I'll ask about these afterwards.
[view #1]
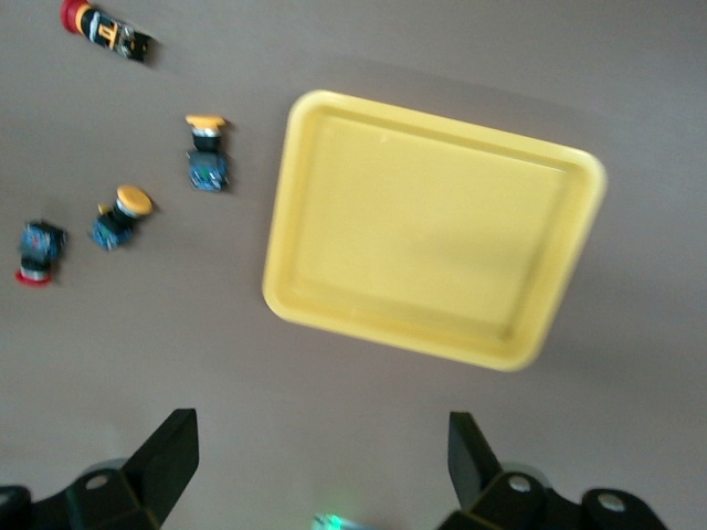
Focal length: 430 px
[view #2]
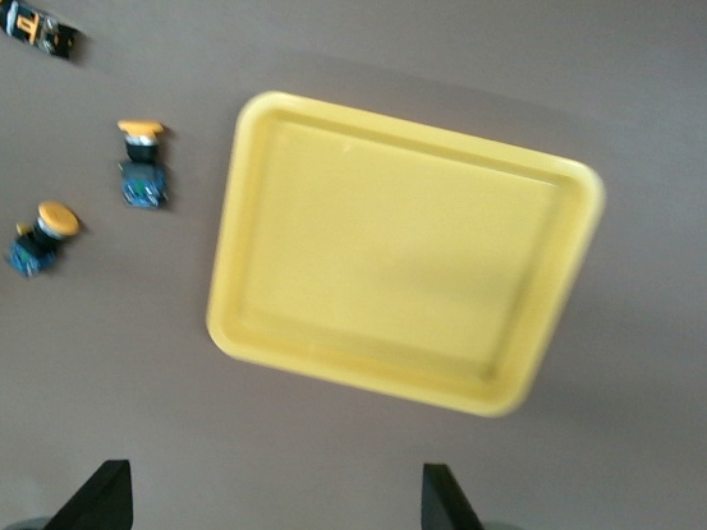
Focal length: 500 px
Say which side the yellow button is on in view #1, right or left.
left
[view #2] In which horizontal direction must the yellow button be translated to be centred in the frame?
right
